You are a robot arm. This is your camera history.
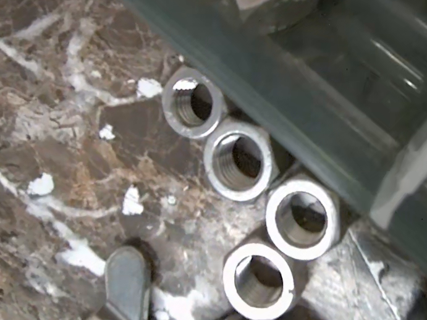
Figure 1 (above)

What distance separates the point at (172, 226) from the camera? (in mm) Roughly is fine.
165 mm.
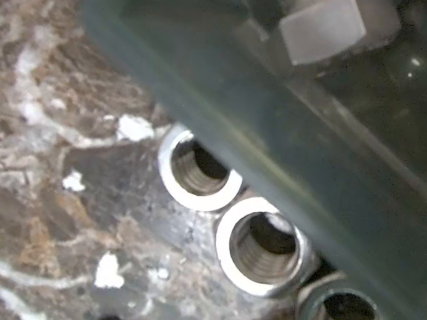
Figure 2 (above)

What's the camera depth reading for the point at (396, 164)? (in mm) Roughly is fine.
94 mm.
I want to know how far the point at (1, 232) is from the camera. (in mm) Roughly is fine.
145 mm.
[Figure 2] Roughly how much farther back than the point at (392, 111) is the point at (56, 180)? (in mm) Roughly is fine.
44 mm.
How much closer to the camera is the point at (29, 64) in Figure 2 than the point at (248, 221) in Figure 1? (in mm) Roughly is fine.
22 mm.
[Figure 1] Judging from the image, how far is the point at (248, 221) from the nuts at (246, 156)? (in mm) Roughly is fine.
21 mm.
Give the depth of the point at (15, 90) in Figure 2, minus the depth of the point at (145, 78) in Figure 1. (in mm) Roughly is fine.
-28 mm.
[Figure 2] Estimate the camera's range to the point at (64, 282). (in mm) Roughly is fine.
141 mm.
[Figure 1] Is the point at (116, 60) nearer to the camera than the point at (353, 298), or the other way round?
The point at (353, 298).
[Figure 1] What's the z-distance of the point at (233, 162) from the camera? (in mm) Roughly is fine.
146 mm.
